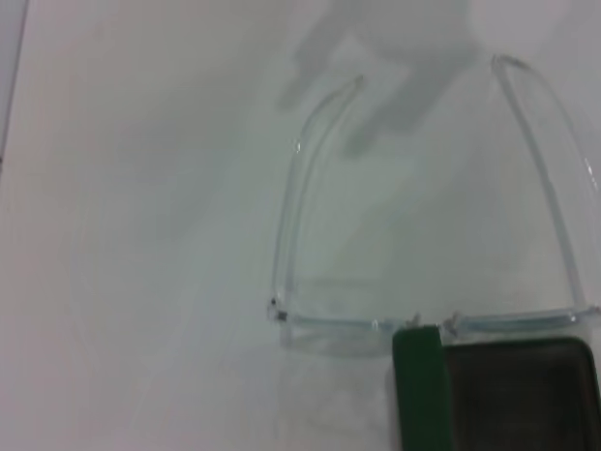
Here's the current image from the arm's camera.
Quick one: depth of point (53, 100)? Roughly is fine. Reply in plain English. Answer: As far as I can tell, point (53, 100) is 441 millimetres from the camera.
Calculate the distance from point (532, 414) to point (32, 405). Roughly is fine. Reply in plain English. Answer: The estimated distance from point (32, 405) to point (532, 414) is 289 millimetres.
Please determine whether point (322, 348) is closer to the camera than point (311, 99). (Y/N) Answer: Y.
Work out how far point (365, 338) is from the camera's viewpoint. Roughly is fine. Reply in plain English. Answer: The camera sees point (365, 338) at a depth of 292 millimetres.
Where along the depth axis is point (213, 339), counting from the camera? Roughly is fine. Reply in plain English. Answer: As far as I can tell, point (213, 339) is 327 millimetres from the camera.
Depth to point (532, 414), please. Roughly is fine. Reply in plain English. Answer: From where the picture was taken, point (532, 414) is about 241 millimetres away.
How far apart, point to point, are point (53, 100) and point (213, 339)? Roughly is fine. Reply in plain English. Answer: Measured point to point, point (53, 100) and point (213, 339) are 236 millimetres apart.
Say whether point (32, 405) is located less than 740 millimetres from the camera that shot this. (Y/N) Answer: Y.
